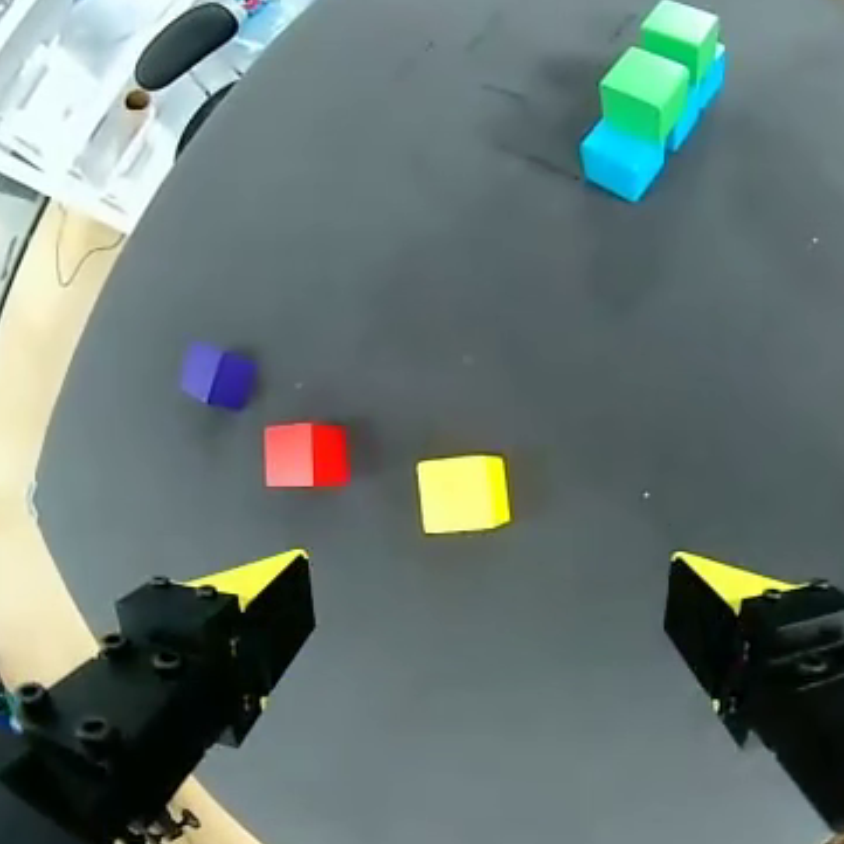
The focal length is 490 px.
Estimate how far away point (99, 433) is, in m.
0.310
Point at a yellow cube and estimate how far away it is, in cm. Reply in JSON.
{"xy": [464, 492], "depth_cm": 19.3}
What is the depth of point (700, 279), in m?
0.210
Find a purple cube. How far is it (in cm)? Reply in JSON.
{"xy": [218, 377], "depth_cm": 24.5}
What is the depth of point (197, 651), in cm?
6.0
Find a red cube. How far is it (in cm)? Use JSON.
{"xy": [305, 457], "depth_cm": 21.6}
